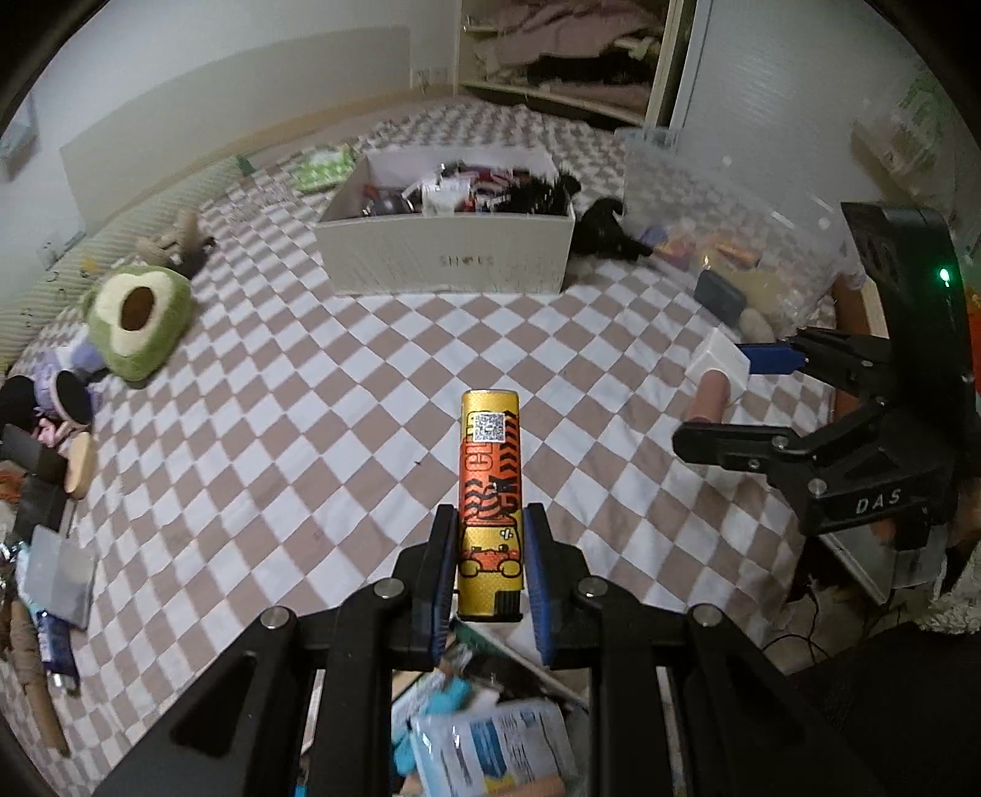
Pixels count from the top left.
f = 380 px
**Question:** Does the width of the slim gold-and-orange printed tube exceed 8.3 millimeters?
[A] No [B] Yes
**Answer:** [B]

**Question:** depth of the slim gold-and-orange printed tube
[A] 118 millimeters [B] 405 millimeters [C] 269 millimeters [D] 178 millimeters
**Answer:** [A]

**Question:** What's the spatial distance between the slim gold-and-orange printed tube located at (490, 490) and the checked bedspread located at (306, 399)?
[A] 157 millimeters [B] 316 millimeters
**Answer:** [B]

